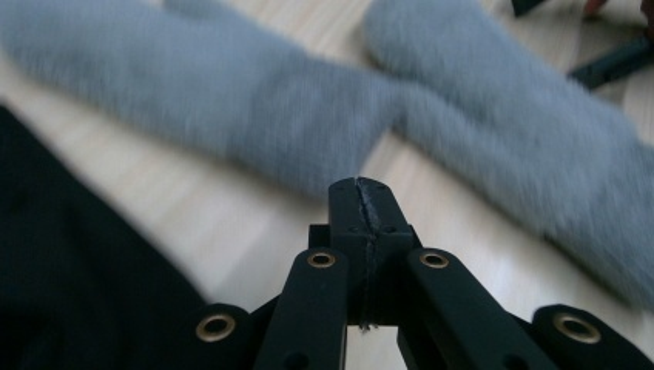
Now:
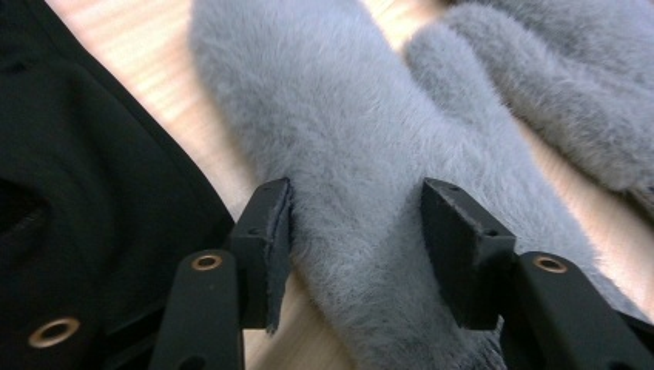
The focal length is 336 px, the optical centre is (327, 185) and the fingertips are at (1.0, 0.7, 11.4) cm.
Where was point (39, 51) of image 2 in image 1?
[35, 186]
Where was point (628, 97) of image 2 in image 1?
[531, 159]
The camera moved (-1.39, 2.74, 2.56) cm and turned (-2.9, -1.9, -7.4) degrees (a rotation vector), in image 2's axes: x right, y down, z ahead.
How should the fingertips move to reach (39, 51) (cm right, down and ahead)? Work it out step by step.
In image 1: (35, 186)
Lens distortion: small
Without the rotation = (35, 186) rotated by (2.9, 1.9, 7.4) degrees = (56, 133)
Parallax in y = 133 - 51 = 82 px
Pixels from centre = 133 - 185 = -52 px
Depth = (focal length · move down - pixels from centre · move ahead) / parallax = (336 · 2.74 - (-52) · 2.56) / 82 = (920.64 - (-133.12)) / 82 = 1053.76 / 82 = 12.9 cm
Right of the camera ≈ -11.2 cm
Down from the camera ≈ -5.2 cm
From the fingertips = (right, down, depth) - fingertips = (-11.2, -5.2, 12.9) - (1.0, 0.7, 11.4) = (-12.2, -5.9, 1.5) cm
Would closing now pinch that exact spot? no
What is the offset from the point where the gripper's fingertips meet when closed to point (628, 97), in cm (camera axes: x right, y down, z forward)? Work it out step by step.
In image 1: (531, 159)
Lens distortion: small
Without the rotation = (531, 159) rotated by (2.9, 1.9, 7.4) degrees = (550, 169)
Parallax in x = 550 - 628 = -78 px
Pixels from centre = 550 - 327 = 223 px
Depth = (focal length · move right - pixels from centre · move ahead) / parallax = (336 · (-1.39) - 223 · 2.56) / (-78) = (-467.04 - 570.88) / (-78) = -1037.92 / (-78) = 13.3 cm
Right of the camera ≈ 12.1 cm
Down from the camera ≈ -3.5 cm
From the fingertips = (right, down, depth) - fingertips = (12.1, -3.5, 13.3) - (1.0, 0.7, 11.4) = (11.1, -4.2, 1.9) cm
Would closing now pinch that exact spot? no
